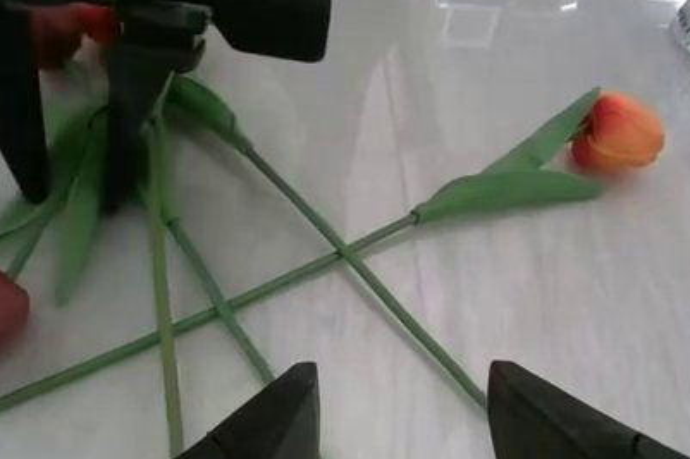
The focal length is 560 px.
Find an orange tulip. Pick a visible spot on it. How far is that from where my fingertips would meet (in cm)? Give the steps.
Where the fingertips would meet: pixel (408, 387), depth ≈ 10.9 cm
Orange tulip: pixel (616, 134), depth ≈ 27.0 cm
Ahead = object depth − fingertip depth = 27.0 − 10.9 = 16.1 cm
Right of the fingertips ≈ 11.8 cm
Down from the fingertips ≈ -9.5 cm
Distance = √(ahead² + right² + down²) = √(16.1² + 11.8² + (-9.5)²) = 22.1 cm
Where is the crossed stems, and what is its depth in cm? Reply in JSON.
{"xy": [293, 275], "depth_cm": 24.0}
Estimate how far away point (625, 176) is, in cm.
29.5
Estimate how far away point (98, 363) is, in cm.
21.1
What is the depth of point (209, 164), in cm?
27.0
